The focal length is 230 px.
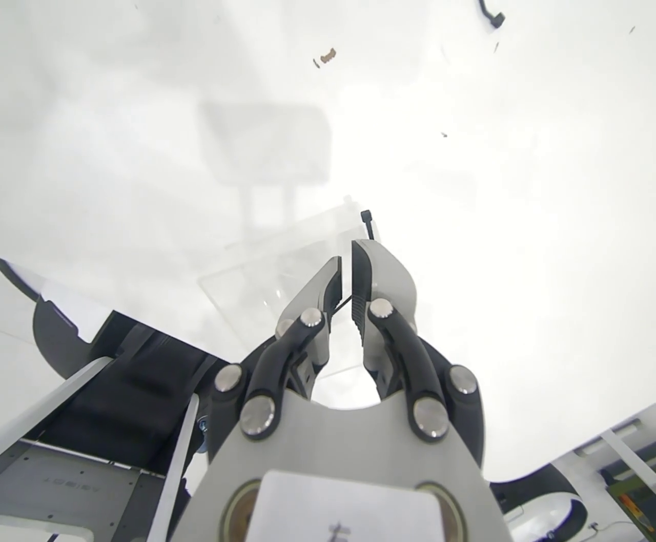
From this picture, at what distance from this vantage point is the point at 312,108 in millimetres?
125

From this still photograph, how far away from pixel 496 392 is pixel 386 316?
0.253m

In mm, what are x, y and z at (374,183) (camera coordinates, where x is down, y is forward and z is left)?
(-44, 145, -17)

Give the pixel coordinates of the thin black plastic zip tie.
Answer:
(366,219)

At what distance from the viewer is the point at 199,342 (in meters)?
0.178

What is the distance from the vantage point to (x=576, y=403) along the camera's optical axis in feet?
0.877

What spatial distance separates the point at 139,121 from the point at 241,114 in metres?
0.052

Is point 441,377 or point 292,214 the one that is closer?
point 441,377

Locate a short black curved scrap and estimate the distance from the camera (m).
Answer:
(490, 17), 0.116 m

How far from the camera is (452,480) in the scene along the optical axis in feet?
0.162

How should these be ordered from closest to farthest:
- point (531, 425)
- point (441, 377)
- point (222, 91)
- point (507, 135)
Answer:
1. point (441, 377)
2. point (222, 91)
3. point (507, 135)
4. point (531, 425)

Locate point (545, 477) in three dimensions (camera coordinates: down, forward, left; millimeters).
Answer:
(1345, 1366, -1191)

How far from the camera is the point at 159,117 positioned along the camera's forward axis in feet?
0.392

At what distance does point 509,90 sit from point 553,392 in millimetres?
309

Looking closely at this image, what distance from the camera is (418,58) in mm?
121

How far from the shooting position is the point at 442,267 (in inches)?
6.88

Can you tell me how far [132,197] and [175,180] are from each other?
1.09 inches

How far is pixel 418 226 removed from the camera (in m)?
0.159

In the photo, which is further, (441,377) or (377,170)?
(377,170)
